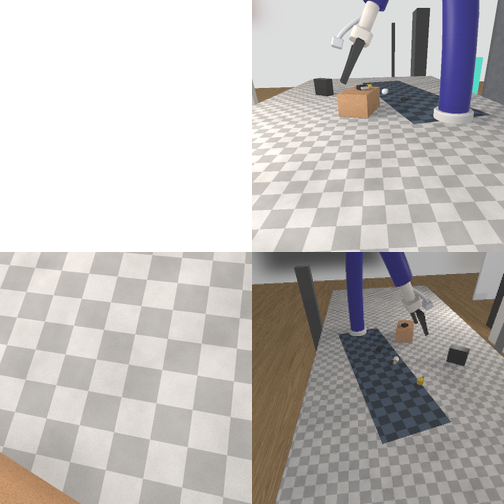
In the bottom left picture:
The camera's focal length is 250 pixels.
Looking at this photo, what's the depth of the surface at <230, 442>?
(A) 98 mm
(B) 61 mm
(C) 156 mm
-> C
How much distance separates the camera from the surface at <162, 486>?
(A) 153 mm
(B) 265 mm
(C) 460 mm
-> A
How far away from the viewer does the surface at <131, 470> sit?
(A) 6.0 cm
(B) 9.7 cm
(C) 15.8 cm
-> C
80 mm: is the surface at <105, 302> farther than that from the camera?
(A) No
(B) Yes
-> B
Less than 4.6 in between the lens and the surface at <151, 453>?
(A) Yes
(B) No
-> B
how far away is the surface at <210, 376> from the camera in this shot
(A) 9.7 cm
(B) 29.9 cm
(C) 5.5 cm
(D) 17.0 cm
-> D
